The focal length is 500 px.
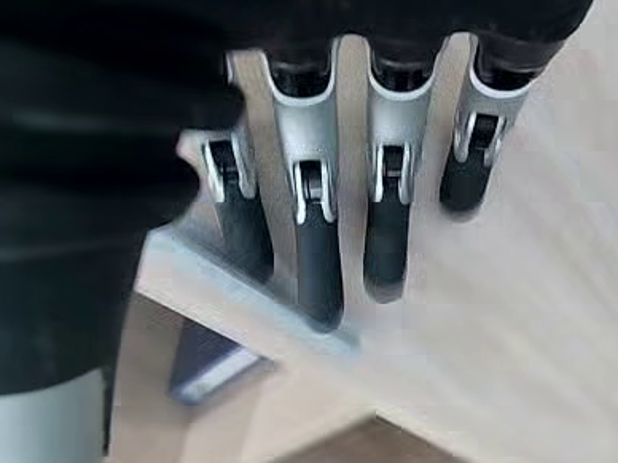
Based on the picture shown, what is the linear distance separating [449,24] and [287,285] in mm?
87

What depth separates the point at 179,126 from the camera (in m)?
0.054

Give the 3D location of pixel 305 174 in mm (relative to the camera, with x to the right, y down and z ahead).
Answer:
(-1, -13, 116)

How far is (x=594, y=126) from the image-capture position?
15.6 cm

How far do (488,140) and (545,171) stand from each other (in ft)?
0.133

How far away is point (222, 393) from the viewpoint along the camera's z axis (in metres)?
0.550

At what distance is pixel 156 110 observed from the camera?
0.051 metres

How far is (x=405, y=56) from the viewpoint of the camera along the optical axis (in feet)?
0.313

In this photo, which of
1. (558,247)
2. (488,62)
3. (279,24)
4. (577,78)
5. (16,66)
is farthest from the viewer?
(558,247)

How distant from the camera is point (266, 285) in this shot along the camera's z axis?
0.142m

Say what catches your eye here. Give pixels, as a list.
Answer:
- blue folder (211, 363)

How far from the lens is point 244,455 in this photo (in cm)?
47.9

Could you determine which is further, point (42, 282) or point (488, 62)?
point (488, 62)

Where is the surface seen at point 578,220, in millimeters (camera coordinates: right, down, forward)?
(89, -3, 171)

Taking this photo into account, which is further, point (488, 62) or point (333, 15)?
point (488, 62)

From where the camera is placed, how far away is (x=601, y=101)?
0.154 meters

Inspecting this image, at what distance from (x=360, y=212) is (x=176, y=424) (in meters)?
0.522

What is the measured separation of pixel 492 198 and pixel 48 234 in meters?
0.134
